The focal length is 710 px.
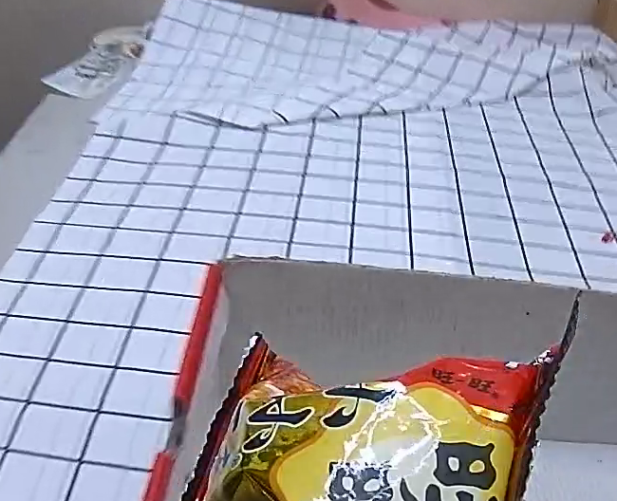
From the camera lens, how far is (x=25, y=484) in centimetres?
35.1

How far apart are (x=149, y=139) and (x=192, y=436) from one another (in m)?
0.458

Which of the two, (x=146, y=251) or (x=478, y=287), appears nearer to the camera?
(x=478, y=287)

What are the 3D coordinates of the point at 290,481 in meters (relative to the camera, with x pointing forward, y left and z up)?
(0.126, 0.004, -0.042)

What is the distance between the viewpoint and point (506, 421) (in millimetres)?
125

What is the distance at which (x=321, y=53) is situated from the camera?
876 millimetres

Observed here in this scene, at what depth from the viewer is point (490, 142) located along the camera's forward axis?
731mm

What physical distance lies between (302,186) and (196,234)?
0.385ft

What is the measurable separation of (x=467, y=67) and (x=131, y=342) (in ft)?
1.959

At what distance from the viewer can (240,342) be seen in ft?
1.206

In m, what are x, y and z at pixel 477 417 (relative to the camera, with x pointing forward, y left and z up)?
(0.126, -0.031, -0.031)

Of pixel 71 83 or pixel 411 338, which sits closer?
pixel 411 338

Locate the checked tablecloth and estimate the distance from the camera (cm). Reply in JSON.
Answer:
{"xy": [456, 173], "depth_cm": 66.8}

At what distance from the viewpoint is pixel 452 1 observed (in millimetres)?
1062

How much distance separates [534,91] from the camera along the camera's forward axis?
0.843m

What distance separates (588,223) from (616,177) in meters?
0.117

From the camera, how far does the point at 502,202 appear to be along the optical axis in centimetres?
62.8

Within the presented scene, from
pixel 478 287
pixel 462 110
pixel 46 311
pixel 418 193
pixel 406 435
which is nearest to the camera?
pixel 406 435
